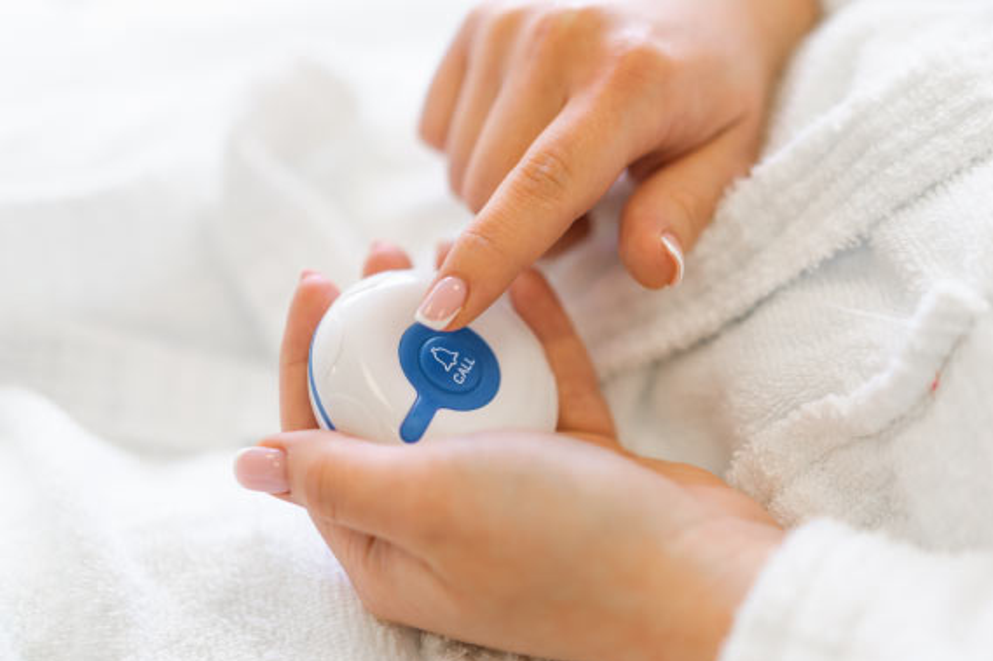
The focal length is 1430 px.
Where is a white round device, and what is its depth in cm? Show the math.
Pixel: (424, 368)
Edge pixels: (309, 351), (555, 388)
Apparent size = √((555 − 309)² + (388 − 351)²) = 249 px
Actual size ≈ 6.2 cm
Distance = focal length × actual size / apparent size = 1430 × 6.2 / 249 = 35.6 cm
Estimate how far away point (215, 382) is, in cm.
46.3
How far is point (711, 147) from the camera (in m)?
0.400
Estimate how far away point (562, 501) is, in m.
0.315
